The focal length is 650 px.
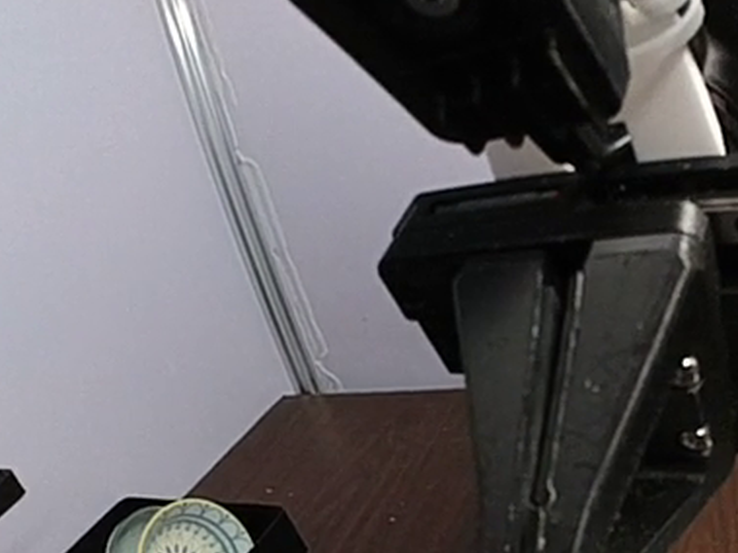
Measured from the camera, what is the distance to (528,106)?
0.096 metres

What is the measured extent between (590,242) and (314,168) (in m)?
0.785

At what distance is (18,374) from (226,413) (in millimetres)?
319

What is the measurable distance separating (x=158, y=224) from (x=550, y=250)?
78.5cm

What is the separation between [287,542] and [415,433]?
0.244 m

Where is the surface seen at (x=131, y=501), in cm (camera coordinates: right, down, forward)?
(-28.4, 25.2, 70.2)

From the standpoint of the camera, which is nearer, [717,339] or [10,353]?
[717,339]

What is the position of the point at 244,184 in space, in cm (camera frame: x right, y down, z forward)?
(-18.0, -13.4, 93.2)

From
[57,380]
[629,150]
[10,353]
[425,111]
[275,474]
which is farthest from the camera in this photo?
[275,474]

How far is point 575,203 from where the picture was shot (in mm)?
124

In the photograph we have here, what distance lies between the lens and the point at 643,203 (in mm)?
114

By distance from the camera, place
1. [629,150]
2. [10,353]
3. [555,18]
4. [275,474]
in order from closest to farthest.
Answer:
[555,18]
[629,150]
[10,353]
[275,474]

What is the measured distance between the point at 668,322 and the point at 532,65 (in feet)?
0.149

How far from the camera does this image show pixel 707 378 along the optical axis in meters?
0.108

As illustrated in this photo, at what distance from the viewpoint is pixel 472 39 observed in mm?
88

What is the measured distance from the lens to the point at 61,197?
0.716 m

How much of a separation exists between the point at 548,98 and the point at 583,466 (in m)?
0.056

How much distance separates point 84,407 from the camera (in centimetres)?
70.5

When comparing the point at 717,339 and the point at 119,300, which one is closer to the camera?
the point at 717,339

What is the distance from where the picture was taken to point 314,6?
0.089m

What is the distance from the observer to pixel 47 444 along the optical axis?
656 mm

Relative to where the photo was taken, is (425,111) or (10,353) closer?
(425,111)

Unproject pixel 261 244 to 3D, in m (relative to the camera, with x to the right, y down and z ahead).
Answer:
(-0.157, -0.048, 0.956)
